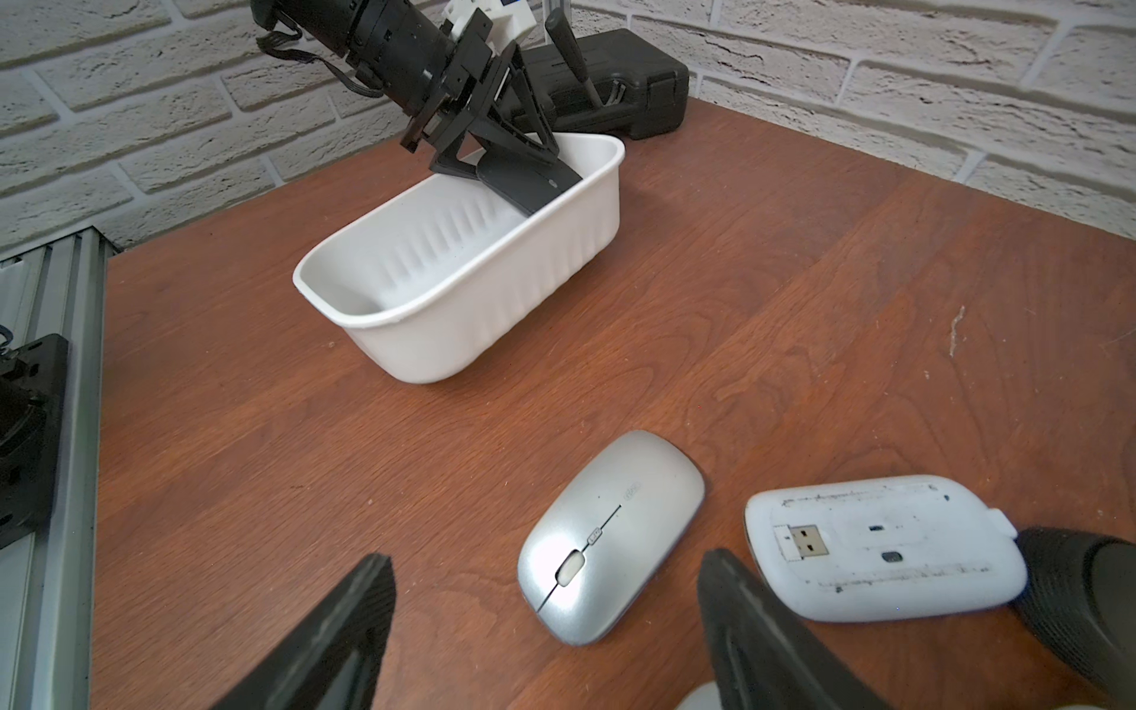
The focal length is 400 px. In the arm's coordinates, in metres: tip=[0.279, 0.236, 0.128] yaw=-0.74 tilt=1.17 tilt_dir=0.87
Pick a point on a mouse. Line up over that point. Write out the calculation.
Mouse: at (605, 536)
Spot straight below the gripper: (572, 639)
Error right in the picture ≈ 0.018 m
Error up in the picture ≈ 0.038 m
Picture right, in the arm's axes = (cos(yaw), sin(yaw)) = (cos(-0.74), sin(-0.74)) = (0.738, -0.674)
Picture up, in the arm's axes = (-sin(yaw), cos(yaw)) = (0.674, 0.738)
Move = error right × picture right + error up × picture up = 0.018 × (0.738, -0.674) + 0.038 × (0.674, 0.738) = (0.039, 0.016) m
Target = tip + move = (0.279, 0.236) + (0.039, 0.016) = (0.318, 0.252) m
Length of the move = √(0.039² + 0.016²) = 0.042 m
Lined up already (within 0.02 m)? 0.042 ≥ 0.02, so no
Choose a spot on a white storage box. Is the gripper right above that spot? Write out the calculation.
White storage box: at (373, 277)
Spot straight below the gripper: (572, 639)
Error right in the picture ≈ -0.152 m
Error up in the picture ≈ 0.224 m
Picture right, in the arm's axes = (cos(yaw), sin(yaw)) = (cos(-0.74), sin(-0.74)) = (0.738, -0.674)
Picture up, in the arm's axes = (-sin(yaw), cos(yaw)) = (0.674, 0.738)
Move = error right × picture right + error up × picture up = -0.152 × (0.738, -0.674) + 0.224 × (0.674, 0.738) = (0.039, 0.268) m
Target = tip + move = (0.279, 0.236) + (0.039, 0.268) = (0.318, 0.504) m
Length of the move = √(0.039² + 0.268²) = 0.271 m
Lined up (within 0.02 m)? 0.271 ≥ 0.02, so no
